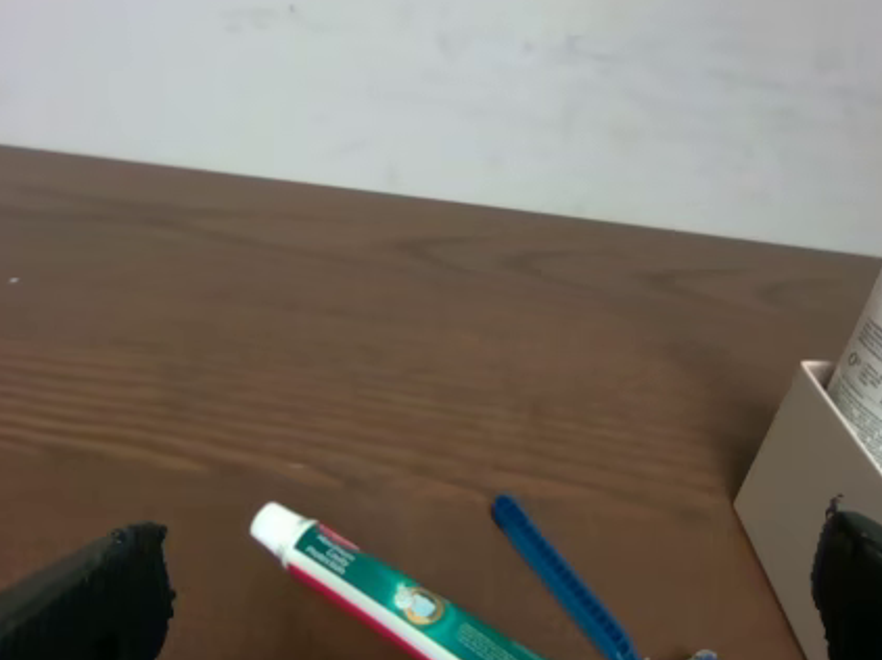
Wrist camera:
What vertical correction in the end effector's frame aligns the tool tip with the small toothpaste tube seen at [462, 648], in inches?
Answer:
down: 5.8
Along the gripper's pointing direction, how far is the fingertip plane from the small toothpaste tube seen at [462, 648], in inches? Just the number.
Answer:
3.8
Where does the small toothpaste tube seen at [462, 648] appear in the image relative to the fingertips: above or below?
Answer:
below
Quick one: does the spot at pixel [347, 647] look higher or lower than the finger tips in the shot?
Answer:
lower
